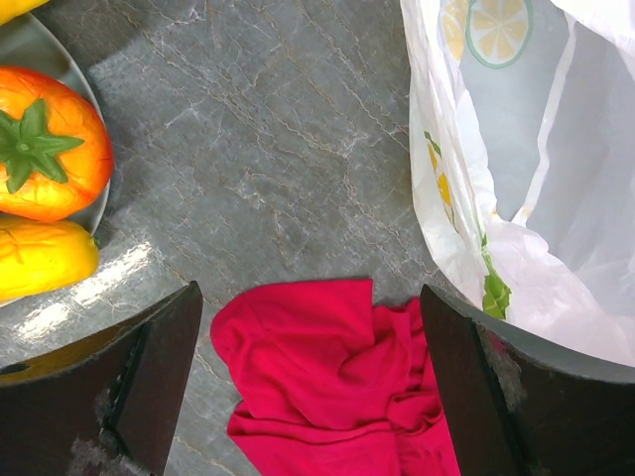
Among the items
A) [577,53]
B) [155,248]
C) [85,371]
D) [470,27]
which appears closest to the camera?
[85,371]

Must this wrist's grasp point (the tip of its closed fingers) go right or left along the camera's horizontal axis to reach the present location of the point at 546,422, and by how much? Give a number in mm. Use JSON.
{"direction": "right", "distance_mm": 44}

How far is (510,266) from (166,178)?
0.236 m

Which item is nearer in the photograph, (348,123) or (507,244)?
(507,244)

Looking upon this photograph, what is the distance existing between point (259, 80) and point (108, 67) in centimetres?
9.8

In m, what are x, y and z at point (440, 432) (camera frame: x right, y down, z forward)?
(0.116, 0.182, 0.361)

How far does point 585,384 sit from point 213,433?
0.344 metres

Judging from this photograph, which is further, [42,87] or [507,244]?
[507,244]

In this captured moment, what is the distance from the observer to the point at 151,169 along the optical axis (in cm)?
27.0

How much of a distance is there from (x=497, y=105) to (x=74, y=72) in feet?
1.070

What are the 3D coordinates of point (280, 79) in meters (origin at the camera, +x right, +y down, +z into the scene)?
(-0.026, -0.116, 0.282)

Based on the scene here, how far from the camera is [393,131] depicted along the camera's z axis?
0.320 metres

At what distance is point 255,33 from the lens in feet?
0.881

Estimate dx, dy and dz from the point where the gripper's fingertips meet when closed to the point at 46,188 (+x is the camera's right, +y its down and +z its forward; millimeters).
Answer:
(-133, -46, 43)

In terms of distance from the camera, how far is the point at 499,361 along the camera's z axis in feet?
0.284

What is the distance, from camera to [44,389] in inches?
2.47

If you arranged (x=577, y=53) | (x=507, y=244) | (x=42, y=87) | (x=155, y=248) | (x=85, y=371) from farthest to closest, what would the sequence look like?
(x=577, y=53)
(x=155, y=248)
(x=507, y=244)
(x=42, y=87)
(x=85, y=371)

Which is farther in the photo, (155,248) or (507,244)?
(155,248)

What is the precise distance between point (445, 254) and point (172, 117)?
255mm

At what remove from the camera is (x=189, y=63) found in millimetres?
261

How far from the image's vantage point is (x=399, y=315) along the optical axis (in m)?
0.350

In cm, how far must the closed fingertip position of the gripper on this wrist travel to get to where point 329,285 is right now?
18.6

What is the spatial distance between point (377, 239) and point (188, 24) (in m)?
0.217

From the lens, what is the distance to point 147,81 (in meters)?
0.255

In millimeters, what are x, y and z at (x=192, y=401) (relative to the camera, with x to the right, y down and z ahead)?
(-104, 137, 325)

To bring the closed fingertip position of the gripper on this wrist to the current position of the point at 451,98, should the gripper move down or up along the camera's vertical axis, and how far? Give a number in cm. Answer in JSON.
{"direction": "up", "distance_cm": 9.5}

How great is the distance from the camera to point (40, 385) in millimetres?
62
